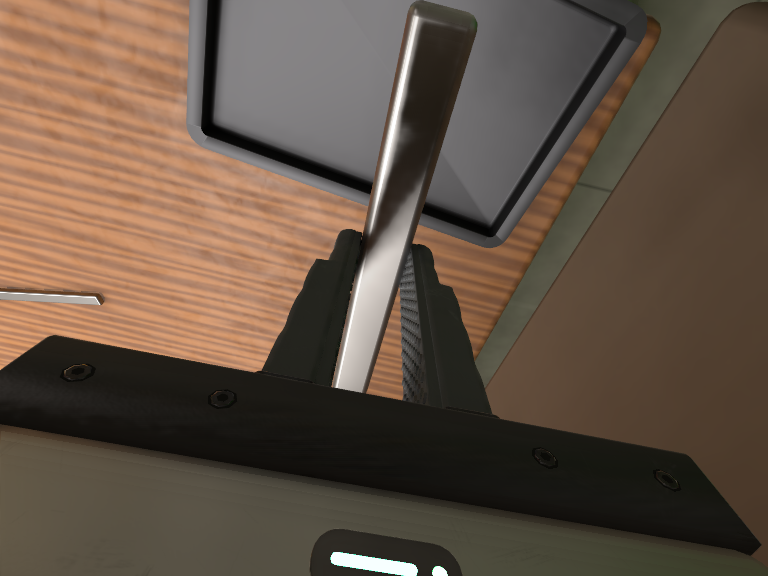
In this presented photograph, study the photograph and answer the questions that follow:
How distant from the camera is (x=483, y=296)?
69.5 cm

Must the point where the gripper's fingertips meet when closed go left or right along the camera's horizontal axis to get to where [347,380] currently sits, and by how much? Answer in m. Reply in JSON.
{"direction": "left", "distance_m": 0.022}

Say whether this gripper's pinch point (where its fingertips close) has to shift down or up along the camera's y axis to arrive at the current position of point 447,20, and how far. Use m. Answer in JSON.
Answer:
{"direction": "up", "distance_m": 0.072}

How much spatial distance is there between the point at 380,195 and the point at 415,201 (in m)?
0.015

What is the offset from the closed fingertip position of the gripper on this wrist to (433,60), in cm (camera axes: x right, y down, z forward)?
(1.8, -6.3, -6.8)

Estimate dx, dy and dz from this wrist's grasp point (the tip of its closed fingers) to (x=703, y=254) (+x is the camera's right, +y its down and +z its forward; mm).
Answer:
(243, -11, 101)

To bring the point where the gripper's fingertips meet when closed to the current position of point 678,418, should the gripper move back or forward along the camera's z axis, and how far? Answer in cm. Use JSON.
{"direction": "forward", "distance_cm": 9.2}

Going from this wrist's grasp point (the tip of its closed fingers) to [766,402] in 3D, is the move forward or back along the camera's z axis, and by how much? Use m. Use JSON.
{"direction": "forward", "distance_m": 0.034}

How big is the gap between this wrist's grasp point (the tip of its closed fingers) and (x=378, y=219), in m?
0.030

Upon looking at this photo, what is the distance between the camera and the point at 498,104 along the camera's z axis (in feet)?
1.605

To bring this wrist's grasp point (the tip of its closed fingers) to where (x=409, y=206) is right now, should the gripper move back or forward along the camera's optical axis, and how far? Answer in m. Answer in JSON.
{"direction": "back", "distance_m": 0.031}

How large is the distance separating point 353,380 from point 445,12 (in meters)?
0.201

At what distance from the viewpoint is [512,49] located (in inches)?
17.75

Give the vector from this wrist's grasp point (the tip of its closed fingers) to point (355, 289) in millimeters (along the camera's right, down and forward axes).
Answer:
(-14, 16, 3)

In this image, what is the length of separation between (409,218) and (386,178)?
0.021 m

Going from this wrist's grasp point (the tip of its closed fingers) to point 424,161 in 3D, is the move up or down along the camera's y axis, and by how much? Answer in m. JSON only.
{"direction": "up", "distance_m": 0.036}

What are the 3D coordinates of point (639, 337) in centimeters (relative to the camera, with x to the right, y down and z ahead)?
(22.4, 4.3, 35.7)

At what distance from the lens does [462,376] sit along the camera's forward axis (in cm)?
11.0

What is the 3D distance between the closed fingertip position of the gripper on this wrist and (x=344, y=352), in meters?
0.069

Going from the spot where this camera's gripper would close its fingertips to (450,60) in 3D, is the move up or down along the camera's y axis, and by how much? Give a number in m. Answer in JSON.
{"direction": "up", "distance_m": 0.063}
